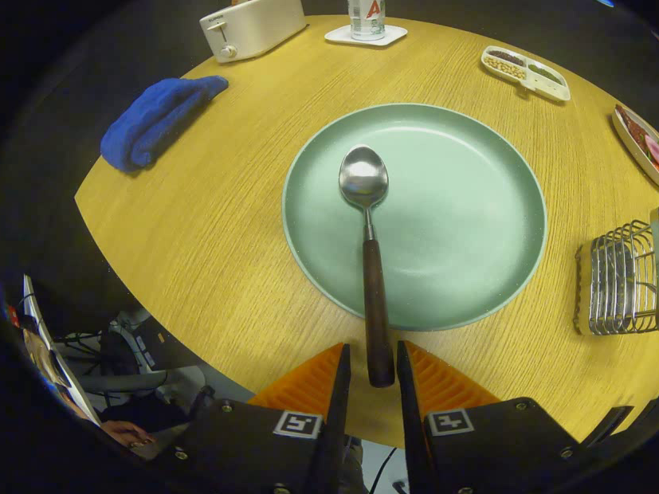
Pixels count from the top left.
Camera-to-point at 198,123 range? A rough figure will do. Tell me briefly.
Approximately 297mm.
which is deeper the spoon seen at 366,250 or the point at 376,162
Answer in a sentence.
My answer is the point at 376,162.
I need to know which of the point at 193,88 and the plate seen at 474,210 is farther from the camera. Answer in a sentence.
That's the point at 193,88.
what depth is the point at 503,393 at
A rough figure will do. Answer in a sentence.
That's 137mm.
